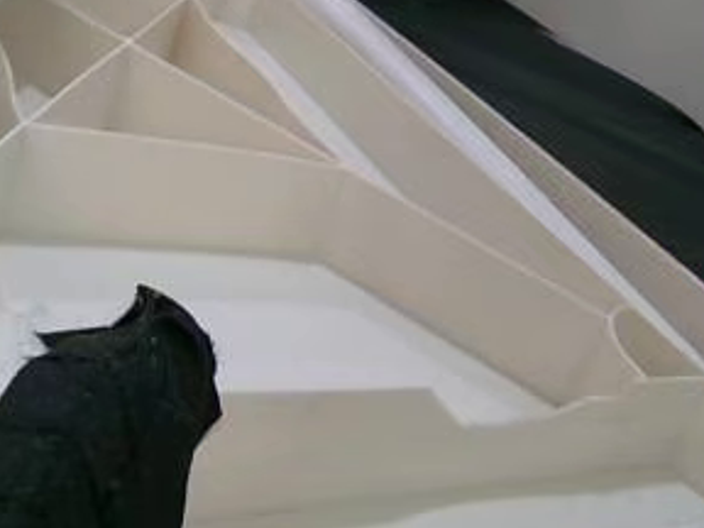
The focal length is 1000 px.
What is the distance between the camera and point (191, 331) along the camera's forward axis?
10.0cm

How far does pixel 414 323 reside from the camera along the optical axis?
27.5 centimetres

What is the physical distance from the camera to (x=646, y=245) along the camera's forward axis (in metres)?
0.31

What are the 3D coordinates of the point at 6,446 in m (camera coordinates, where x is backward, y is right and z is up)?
(-0.073, -0.024, -0.013)

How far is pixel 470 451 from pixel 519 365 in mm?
60

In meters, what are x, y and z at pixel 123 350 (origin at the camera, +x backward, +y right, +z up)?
(-0.088, -0.019, -0.007)

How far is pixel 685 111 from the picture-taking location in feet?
2.46

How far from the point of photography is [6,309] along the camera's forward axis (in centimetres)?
21.7

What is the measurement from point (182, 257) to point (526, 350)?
0.09 m

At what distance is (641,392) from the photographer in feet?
0.75

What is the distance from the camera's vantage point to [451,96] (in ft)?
1.31

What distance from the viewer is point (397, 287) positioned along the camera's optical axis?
0.28 m

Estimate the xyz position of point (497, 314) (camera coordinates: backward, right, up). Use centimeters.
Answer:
(-26.6, 3.9, -1.4)

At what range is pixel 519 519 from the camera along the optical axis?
0.21 metres
